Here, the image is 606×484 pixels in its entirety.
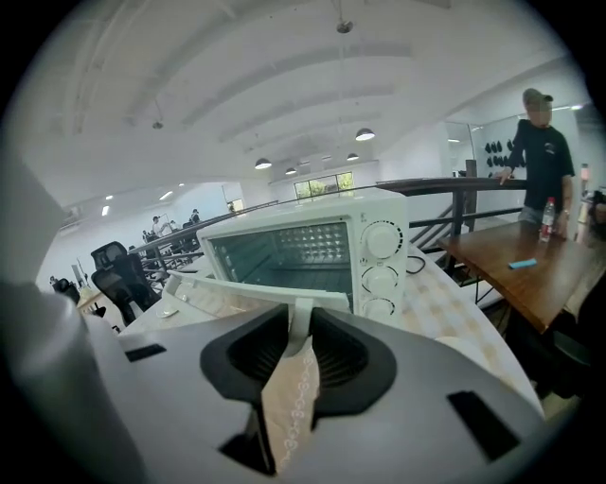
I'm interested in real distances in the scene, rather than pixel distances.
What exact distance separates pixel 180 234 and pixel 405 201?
1.531 m

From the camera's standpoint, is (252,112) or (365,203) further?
(252,112)

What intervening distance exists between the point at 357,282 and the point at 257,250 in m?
0.359

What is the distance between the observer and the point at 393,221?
16.6cm

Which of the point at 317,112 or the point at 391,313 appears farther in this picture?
the point at 317,112

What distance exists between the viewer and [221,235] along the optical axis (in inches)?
11.32

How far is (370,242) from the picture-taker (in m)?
0.186

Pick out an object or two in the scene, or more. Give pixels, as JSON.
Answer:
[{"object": "handle", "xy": [251, 289]}, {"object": "bottle", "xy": [550, 218]}]

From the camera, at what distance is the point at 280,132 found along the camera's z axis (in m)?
4.218

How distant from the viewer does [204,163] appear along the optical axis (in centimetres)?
367.5

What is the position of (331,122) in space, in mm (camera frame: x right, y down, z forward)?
(965, -3960, 3981)

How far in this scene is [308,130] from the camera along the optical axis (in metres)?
4.345

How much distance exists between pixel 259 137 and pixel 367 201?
556.5 centimetres

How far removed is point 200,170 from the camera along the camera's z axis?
361.1cm

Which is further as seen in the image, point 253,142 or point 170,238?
point 253,142

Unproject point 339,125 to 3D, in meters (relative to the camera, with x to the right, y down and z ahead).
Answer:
(1.273, -4.034, 4.166)

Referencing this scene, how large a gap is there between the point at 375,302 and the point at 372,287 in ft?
0.117

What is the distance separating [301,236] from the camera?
50.9 centimetres
